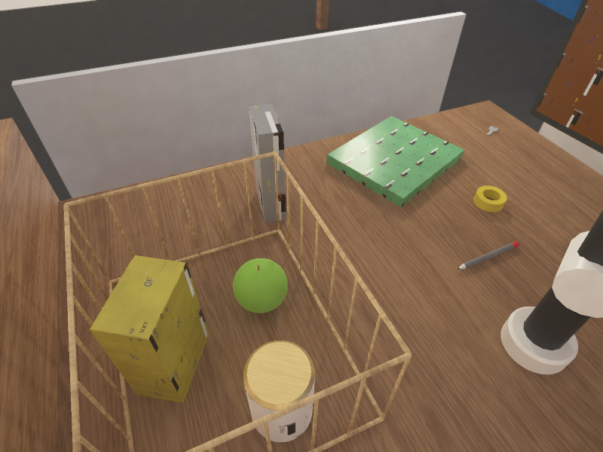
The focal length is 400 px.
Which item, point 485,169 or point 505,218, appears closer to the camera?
point 505,218

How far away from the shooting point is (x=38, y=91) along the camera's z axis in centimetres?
77.3

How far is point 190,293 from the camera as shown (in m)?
0.470

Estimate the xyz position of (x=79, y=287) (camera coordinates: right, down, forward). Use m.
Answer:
(-0.342, 0.095, 0.615)

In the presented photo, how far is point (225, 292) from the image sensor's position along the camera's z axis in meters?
0.611

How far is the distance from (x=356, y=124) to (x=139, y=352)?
2.990 ft

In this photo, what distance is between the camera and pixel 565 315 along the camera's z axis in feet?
1.514

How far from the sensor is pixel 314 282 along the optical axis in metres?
0.580

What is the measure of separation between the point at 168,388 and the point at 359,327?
0.264 m

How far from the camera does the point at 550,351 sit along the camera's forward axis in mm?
509

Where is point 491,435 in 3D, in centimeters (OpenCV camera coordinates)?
(22.5, 24.7, 47.2)

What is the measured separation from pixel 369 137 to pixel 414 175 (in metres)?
0.148

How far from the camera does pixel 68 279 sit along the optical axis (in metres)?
0.417

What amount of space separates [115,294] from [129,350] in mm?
60

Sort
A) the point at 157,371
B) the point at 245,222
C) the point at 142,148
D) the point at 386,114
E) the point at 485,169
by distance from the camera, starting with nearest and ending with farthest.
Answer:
the point at 157,371 < the point at 245,222 < the point at 485,169 < the point at 142,148 < the point at 386,114

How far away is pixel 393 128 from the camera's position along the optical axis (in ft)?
2.935

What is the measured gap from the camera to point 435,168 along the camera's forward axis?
2.603 ft

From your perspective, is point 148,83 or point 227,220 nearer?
point 227,220

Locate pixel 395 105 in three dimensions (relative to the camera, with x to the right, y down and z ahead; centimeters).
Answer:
(27.1, -35.0, 115.5)

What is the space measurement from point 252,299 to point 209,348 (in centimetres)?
9.1

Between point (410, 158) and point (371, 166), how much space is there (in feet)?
0.285

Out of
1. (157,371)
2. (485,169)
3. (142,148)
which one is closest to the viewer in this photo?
(157,371)

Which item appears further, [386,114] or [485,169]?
[386,114]
